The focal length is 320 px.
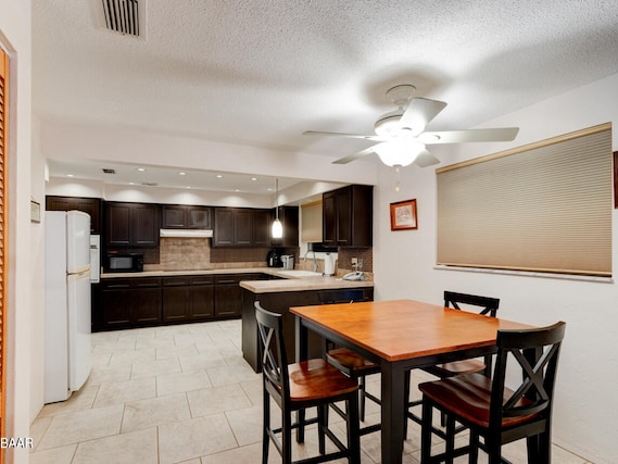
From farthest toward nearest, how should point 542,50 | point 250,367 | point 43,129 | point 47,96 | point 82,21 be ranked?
point 250,367 > point 43,129 > point 47,96 > point 542,50 > point 82,21

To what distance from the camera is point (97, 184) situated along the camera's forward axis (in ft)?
16.4

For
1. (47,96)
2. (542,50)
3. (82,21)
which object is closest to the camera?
(82,21)

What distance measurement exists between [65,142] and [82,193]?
2.59m

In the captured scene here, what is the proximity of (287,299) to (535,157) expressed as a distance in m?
2.60

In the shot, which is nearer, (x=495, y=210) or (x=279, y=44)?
(x=279, y=44)

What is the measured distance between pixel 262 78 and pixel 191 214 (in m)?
4.34

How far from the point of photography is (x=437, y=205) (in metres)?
3.35

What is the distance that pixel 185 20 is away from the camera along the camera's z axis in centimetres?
152

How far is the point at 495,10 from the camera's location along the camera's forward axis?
151cm

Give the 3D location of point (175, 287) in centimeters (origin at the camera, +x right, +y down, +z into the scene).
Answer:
(-227, 94, 535)

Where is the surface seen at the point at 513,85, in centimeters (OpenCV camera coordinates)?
(137, -99, 224)

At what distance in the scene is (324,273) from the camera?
520cm

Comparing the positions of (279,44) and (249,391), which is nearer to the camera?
(279,44)

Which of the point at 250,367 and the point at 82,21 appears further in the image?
the point at 250,367

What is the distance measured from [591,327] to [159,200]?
5.91 m

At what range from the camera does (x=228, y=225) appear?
623cm

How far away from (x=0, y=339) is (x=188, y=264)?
5.21 meters

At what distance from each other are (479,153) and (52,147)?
3749mm

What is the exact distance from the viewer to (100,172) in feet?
14.8

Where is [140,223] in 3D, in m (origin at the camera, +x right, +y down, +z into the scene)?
(-2.96, -0.15, 5.52)

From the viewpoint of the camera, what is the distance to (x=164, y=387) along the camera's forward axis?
10.0ft

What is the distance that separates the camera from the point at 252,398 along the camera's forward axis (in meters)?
2.90
